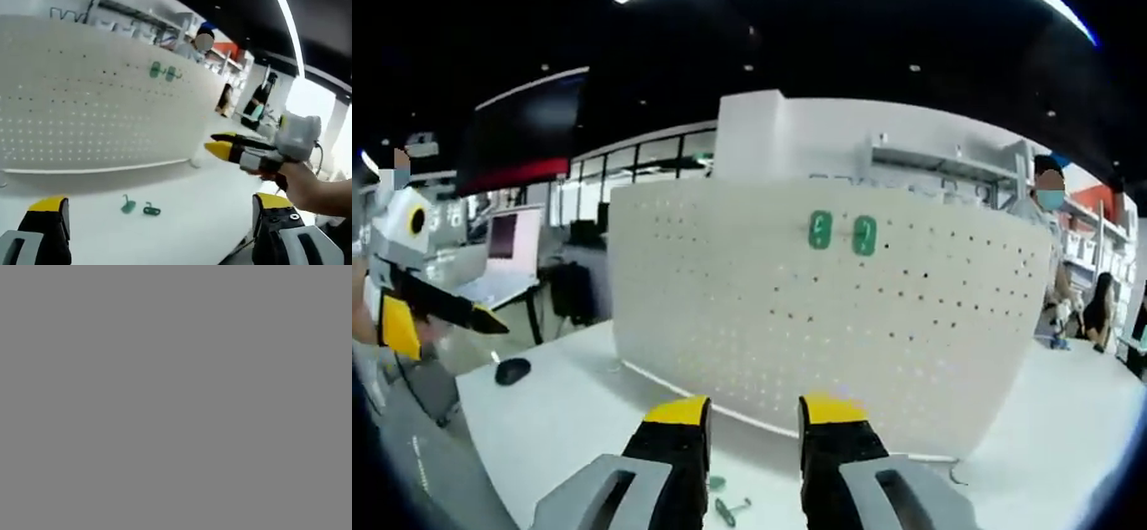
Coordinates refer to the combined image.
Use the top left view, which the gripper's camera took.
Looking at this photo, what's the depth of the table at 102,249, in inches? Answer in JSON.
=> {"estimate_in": 9.3}
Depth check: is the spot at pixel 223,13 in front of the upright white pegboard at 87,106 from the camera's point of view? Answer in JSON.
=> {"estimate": false}
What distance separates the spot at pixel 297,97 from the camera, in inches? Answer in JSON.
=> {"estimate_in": 164.4}
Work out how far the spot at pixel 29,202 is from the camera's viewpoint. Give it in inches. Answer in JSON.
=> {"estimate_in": 8.9}
